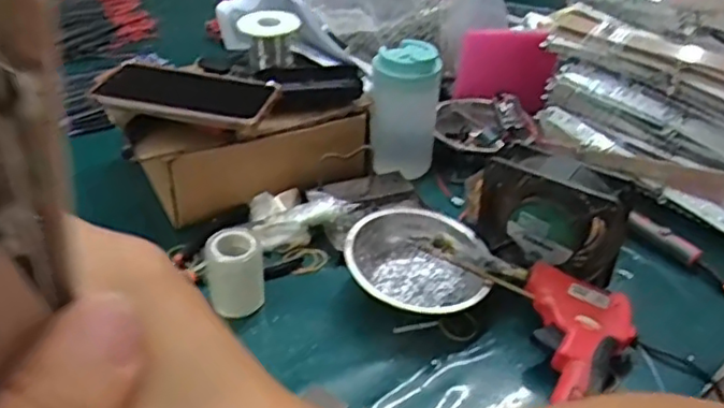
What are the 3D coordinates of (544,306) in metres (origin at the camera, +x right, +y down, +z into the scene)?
(0.150, 0.084, 0.558)

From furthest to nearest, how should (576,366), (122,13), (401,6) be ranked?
(122,13) > (401,6) > (576,366)

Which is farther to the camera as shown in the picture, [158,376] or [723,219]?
[723,219]

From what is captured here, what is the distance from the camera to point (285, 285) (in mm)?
627

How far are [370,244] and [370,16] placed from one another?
12.62 inches

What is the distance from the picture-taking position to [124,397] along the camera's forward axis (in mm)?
136

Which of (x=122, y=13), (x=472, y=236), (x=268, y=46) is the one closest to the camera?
(x=472, y=236)

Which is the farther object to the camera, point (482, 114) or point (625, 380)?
point (482, 114)

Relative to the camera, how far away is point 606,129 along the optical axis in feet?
2.55

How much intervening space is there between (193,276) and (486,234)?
0.882 ft

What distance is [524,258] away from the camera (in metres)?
0.61

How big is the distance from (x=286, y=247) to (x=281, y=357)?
0.451ft

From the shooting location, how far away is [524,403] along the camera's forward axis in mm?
509

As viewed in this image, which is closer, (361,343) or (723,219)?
(361,343)

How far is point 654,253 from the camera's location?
664 mm

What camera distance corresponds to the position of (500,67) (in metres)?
0.84

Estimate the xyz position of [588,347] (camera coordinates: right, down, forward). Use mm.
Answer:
(174, 110, 522)

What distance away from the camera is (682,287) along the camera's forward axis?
633 mm

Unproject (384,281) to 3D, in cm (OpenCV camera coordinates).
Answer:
(2.0, 7.0, 60.8)

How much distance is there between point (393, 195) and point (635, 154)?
0.27 metres

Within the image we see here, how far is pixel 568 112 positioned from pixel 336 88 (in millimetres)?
291

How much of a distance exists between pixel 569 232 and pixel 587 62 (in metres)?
0.30

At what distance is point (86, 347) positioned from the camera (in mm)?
134
